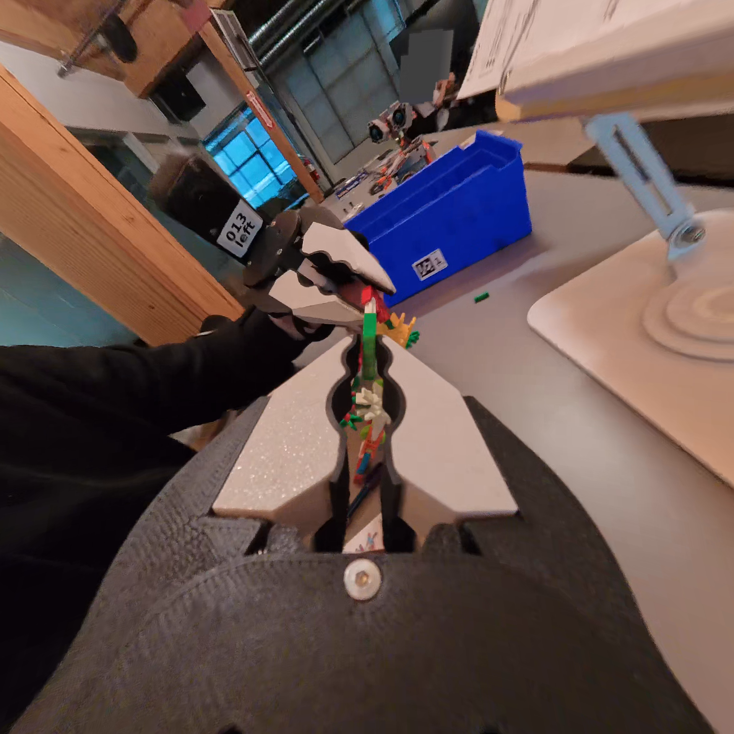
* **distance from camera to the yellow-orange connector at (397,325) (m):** 0.20
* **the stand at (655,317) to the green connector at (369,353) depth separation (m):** 0.08
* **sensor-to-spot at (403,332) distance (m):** 0.20
